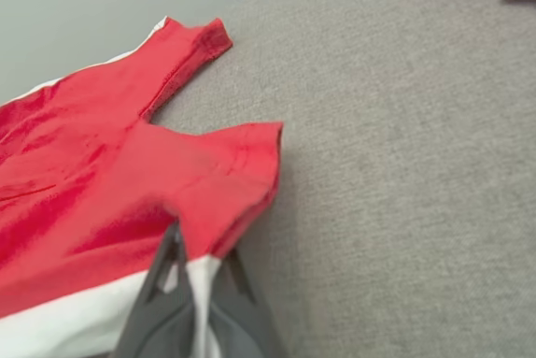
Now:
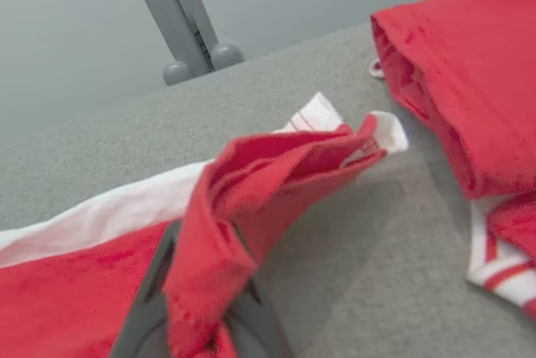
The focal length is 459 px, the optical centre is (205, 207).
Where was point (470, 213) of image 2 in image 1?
out of view
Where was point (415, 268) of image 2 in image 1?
[463, 6]
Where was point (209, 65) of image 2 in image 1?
hidden
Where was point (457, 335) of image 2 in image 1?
[494, 25]
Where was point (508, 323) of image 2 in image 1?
[528, 11]
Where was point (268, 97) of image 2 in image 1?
out of view
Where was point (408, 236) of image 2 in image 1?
out of view
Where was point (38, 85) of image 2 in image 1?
[119, 43]
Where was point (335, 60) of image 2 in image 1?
out of view
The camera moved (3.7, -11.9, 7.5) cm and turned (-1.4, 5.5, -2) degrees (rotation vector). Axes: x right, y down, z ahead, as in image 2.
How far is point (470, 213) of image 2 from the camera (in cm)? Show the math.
In image 1: out of view, so can't triangulate
Depth by eye ~ 15.8 cm
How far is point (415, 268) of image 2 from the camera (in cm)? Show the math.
In image 1: (463, 6)
Lens distortion: small
Without the rotation = (463, 6) rotated by (1.4, -5.5, 2) degrees = (417, 11)
Parallax in y = 11 - 268 = -257 px
Pixels from centre = 11 - 207 = -196 px
Depth = (focal length * move down - pixels from centre * move ahead) / parallax = (459 * (-11.9) - (-196) * 7.5) / (-257) = (-5462.1 - (-1470)) / (-257) = -3992.1 / (-257) = 15.5 cm
